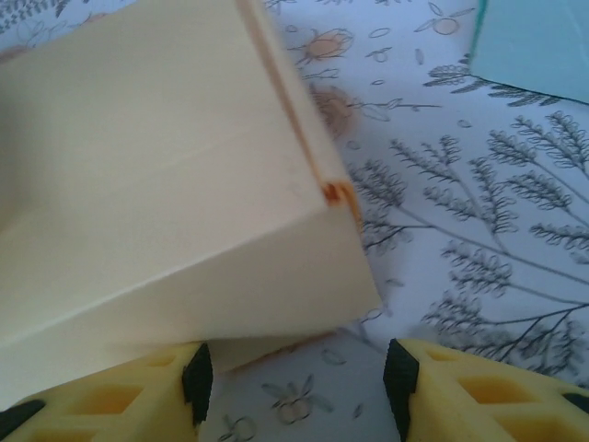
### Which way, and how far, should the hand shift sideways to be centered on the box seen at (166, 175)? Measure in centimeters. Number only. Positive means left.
3.2

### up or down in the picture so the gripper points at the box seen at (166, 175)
up

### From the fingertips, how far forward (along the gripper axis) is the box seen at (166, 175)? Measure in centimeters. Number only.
1.3

